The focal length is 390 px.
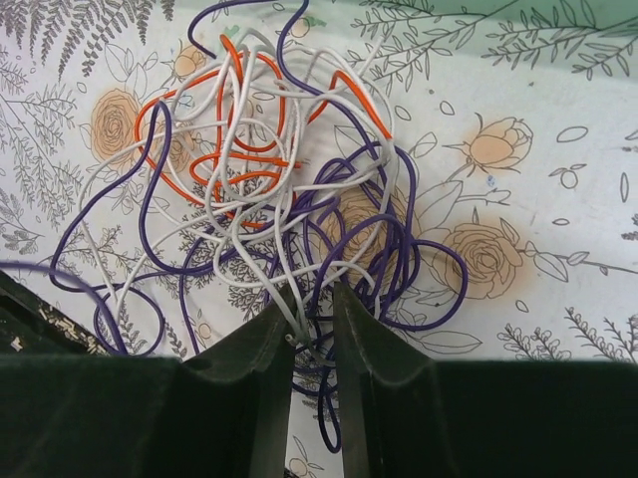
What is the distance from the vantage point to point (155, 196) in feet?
0.638

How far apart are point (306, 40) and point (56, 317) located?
0.780 feet

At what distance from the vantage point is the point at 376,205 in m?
0.147

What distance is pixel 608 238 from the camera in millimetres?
118

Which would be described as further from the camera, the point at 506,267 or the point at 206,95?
the point at 206,95

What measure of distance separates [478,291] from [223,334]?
11.2cm

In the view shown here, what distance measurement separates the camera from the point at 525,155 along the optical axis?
0.126m

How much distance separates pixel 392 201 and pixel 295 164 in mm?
42

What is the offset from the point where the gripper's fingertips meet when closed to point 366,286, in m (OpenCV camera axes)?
(0.019, -0.003, 0.001)

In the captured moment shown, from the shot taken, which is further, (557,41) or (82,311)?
(82,311)

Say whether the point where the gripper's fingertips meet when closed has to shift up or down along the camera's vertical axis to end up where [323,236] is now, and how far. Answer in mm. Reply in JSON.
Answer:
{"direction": "up", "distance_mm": 22}

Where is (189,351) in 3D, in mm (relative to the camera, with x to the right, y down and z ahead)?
(-63, 52, 189)

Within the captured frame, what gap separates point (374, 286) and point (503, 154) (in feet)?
0.210

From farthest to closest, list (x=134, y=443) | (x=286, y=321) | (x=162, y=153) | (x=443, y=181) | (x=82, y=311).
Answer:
1. (x=82, y=311)
2. (x=162, y=153)
3. (x=443, y=181)
4. (x=286, y=321)
5. (x=134, y=443)

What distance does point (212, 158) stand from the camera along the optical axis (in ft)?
0.586

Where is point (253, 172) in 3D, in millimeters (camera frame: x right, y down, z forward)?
(-27, -30, 164)

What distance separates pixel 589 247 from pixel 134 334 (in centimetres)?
20.5

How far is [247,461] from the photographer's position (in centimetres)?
6.6

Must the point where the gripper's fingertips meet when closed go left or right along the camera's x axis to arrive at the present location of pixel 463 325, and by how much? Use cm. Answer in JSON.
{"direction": "right", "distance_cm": 5.2}

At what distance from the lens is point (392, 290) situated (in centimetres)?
14.4

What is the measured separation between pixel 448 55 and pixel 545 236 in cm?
7.0

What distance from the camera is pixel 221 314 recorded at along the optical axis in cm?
18.0

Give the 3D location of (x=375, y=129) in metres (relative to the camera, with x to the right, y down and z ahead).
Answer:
(0.020, -0.041, 0.140)

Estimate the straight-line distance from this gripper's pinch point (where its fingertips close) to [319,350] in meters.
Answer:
0.028

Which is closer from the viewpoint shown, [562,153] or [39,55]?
[562,153]

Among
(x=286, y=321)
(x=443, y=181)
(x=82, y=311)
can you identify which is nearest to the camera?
(x=286, y=321)

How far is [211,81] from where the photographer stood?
0.581ft
